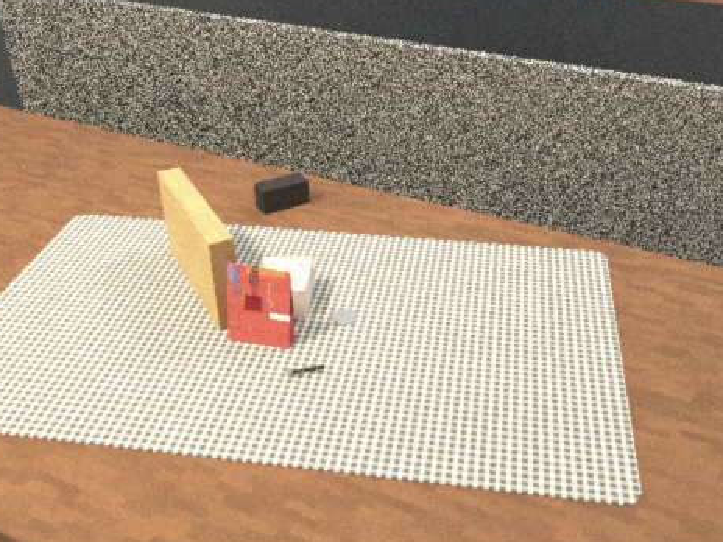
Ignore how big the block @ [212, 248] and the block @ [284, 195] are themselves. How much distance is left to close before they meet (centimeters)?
11.1 centimeters
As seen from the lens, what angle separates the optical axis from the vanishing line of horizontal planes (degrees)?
32°
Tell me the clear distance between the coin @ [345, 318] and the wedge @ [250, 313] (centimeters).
4.7 centimeters
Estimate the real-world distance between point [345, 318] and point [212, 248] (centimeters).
15.7 centimeters
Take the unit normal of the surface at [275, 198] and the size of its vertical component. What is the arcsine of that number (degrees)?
1°
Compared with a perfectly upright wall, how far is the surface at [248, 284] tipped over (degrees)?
14°
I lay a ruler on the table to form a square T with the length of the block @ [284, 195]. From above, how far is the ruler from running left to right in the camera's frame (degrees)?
61°
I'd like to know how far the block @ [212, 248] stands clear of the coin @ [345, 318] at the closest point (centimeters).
9.1 centimeters
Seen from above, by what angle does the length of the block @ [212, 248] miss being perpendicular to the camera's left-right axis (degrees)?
26°
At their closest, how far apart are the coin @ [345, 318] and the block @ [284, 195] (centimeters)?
23.7 centimeters
